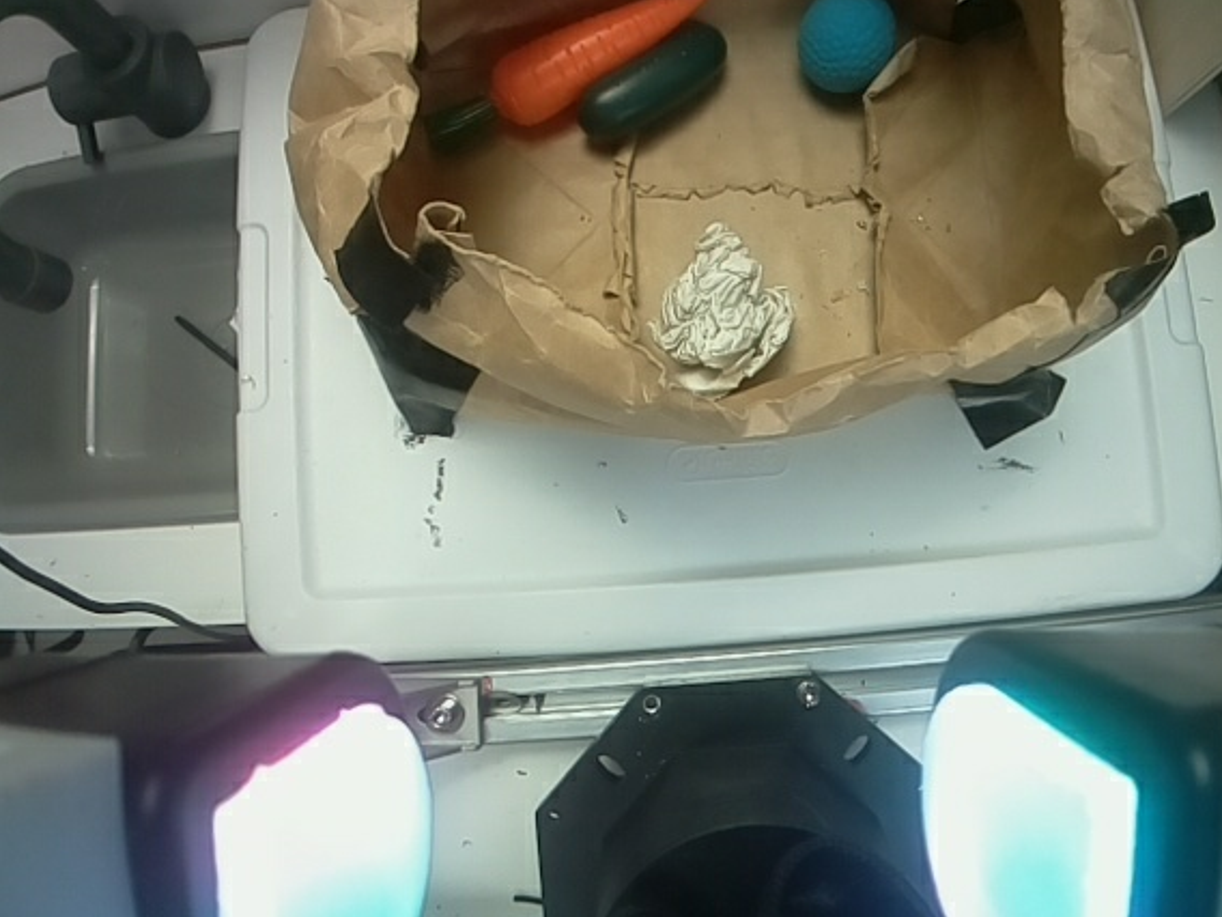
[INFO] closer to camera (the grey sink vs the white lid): the white lid
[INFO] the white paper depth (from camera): 0.262 m
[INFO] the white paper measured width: 0.049 m
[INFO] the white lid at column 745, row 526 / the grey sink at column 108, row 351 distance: 0.345 m
